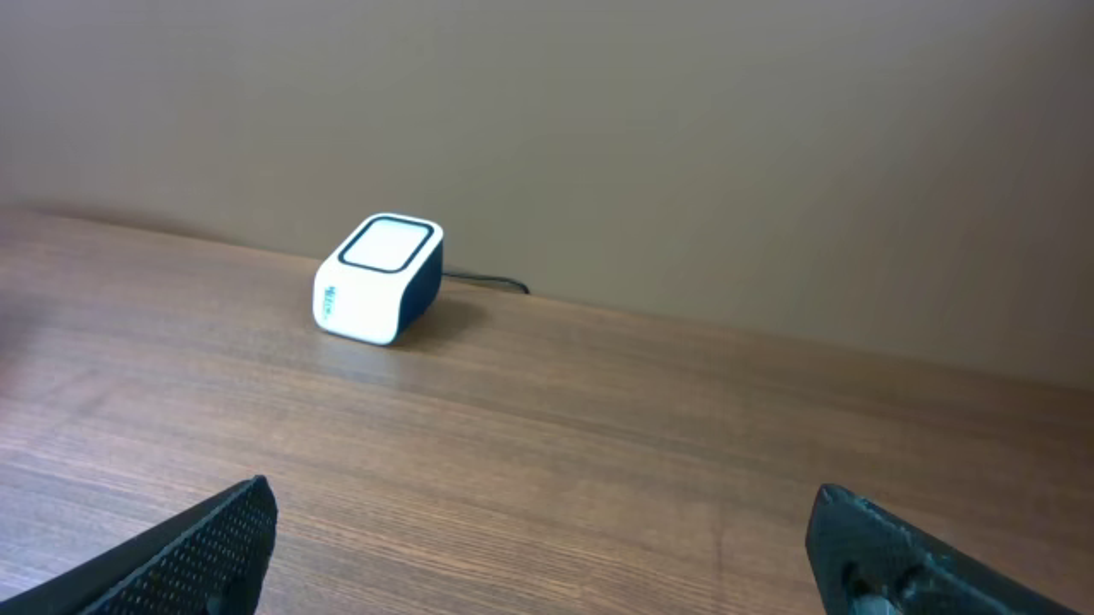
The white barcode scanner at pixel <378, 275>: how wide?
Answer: 10.9 cm
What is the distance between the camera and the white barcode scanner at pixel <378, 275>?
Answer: 49.7 cm
